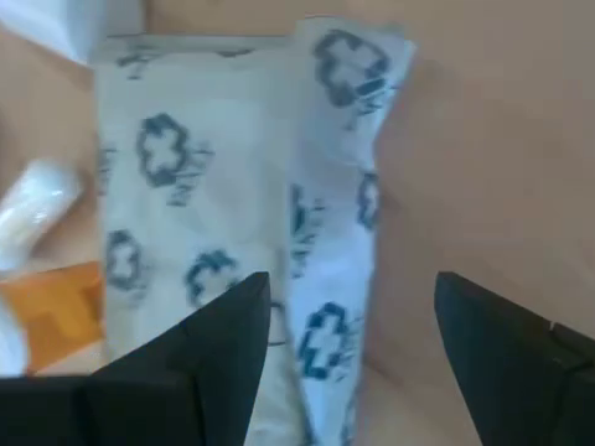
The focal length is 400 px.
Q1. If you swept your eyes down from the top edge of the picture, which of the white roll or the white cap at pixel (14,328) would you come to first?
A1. the white roll

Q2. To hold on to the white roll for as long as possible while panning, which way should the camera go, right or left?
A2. left

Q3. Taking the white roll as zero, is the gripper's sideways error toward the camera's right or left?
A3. right

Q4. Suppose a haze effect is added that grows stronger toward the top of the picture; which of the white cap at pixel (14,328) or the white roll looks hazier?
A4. the white roll

